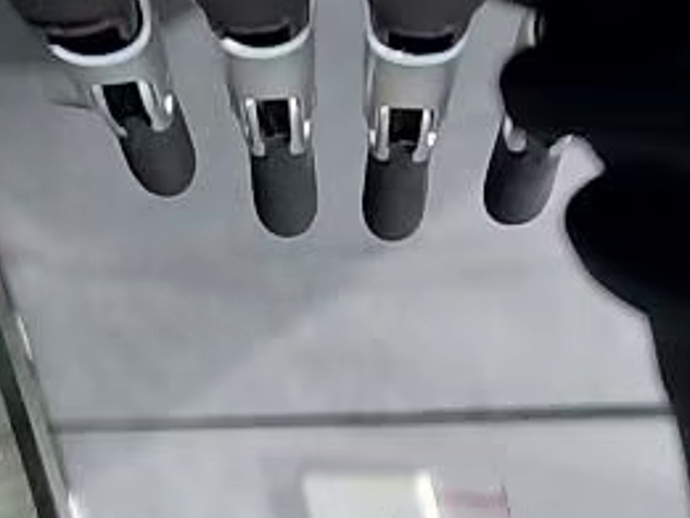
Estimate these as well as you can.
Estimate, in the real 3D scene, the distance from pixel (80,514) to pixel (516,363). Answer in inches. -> 15.7
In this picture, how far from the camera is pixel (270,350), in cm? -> 42.7
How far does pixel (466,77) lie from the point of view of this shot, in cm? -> 32.5
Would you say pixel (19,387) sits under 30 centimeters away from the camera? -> no
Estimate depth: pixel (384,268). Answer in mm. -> 370
